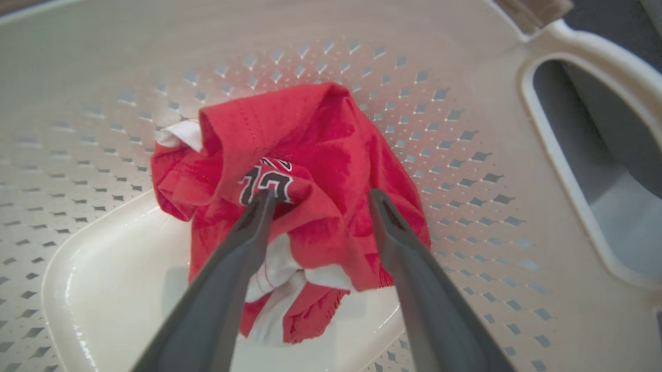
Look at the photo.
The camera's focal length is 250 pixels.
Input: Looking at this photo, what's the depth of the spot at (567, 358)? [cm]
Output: Looks like 10.7 cm.
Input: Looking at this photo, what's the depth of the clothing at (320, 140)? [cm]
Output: Looks like 13.3 cm.
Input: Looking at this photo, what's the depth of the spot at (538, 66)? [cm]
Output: Looks like 8.7 cm.
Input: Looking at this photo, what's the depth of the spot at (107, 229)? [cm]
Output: Looks like 16.7 cm.
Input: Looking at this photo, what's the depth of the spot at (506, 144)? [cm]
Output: Looks like 11.1 cm.
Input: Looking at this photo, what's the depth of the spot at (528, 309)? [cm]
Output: Looks like 12.5 cm.
